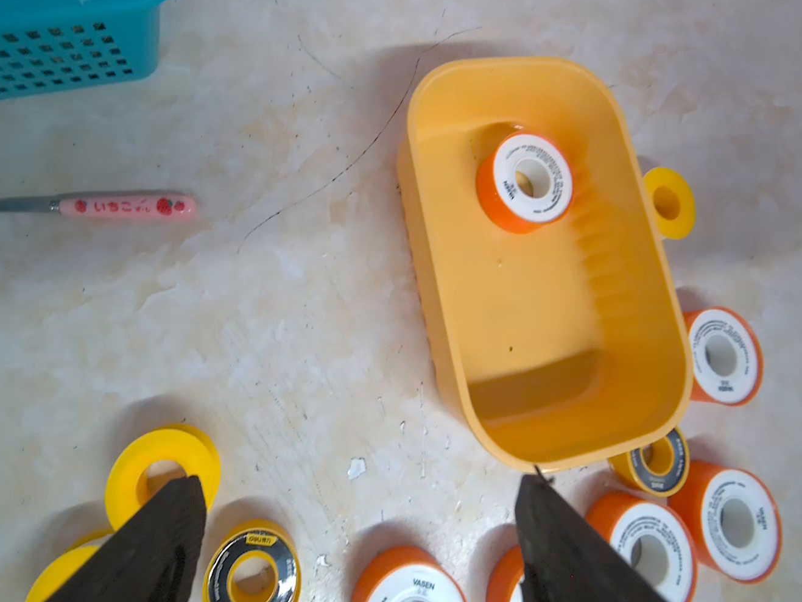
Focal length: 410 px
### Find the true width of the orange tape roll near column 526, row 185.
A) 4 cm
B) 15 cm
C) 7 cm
C

